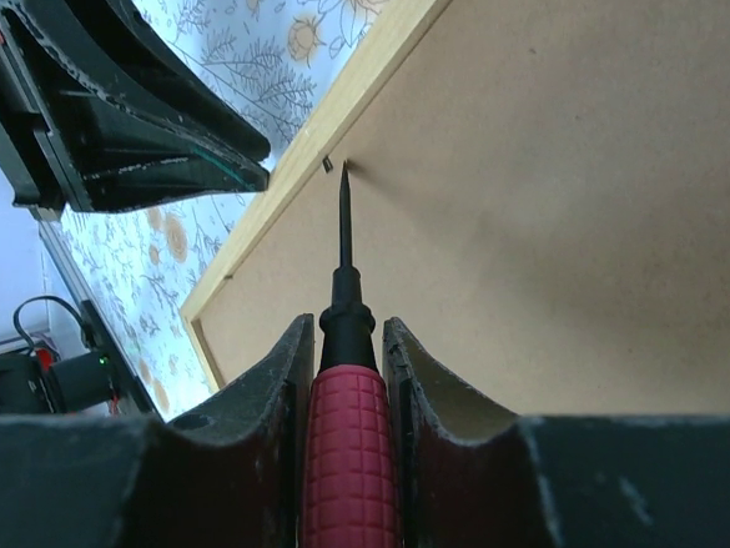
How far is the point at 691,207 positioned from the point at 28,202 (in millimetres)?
235

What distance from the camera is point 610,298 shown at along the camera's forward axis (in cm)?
14.3

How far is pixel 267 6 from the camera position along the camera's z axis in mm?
233

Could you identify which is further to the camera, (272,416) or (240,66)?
(240,66)

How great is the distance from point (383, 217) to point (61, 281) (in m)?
0.680

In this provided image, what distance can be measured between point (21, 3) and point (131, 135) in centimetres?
6.6

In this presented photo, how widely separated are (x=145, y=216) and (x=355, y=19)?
289mm

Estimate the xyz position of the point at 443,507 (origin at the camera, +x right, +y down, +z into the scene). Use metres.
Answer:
(0.009, 0.028, 0.059)

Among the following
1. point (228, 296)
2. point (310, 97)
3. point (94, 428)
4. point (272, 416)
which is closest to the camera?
point (94, 428)

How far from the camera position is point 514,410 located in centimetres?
17.7

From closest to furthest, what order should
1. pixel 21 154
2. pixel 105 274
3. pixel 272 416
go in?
1. pixel 272 416
2. pixel 21 154
3. pixel 105 274

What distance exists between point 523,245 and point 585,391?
50 millimetres

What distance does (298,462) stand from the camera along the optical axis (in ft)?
0.307

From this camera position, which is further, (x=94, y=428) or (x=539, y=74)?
(x=539, y=74)

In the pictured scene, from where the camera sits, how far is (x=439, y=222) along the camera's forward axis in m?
0.181

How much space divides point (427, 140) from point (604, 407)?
106 millimetres

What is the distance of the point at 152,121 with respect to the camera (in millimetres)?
191

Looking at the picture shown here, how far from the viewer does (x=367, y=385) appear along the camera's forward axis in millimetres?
114

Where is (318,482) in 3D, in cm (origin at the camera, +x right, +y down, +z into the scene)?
(-0.9, 4.2, 9.9)

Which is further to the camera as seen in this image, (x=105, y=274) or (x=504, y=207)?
(x=105, y=274)

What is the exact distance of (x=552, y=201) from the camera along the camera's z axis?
5.85 inches

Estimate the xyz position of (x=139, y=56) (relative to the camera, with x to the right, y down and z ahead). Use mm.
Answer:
(-95, -91, 202)

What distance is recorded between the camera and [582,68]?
13.6cm
